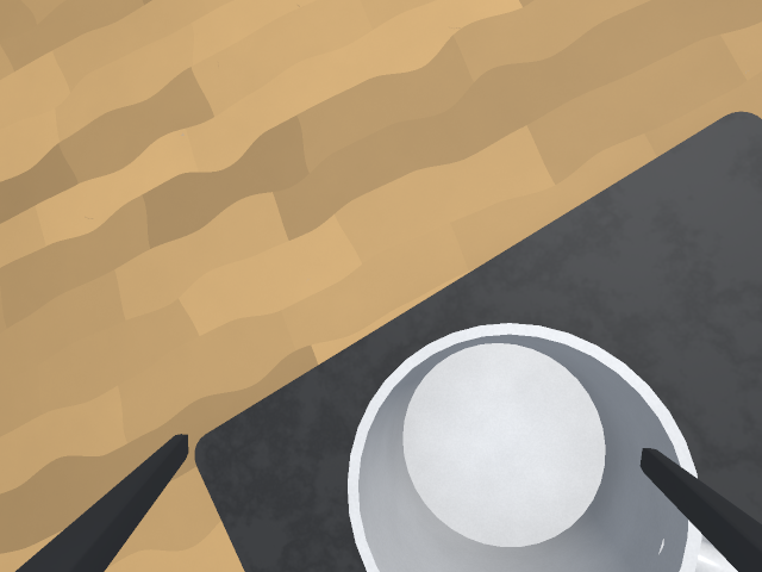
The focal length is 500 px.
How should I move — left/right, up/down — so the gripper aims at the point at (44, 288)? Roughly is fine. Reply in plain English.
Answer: 18 centimetres left and 1 centimetre up in the tool frame.
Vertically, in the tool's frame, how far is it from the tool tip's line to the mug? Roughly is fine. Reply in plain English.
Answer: Around 5 centimetres down, I think.
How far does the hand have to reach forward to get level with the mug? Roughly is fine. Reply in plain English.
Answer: The mug is 9 centimetres ahead.
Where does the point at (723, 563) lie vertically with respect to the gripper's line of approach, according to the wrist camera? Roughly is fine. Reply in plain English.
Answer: 4 centimetres down in the wrist view.
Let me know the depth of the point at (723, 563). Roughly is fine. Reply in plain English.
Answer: It's about 13 centimetres away.
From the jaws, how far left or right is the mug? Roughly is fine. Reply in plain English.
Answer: Maybe 5 centimetres right.
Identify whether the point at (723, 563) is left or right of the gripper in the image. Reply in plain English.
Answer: right
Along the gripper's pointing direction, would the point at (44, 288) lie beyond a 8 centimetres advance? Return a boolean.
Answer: true
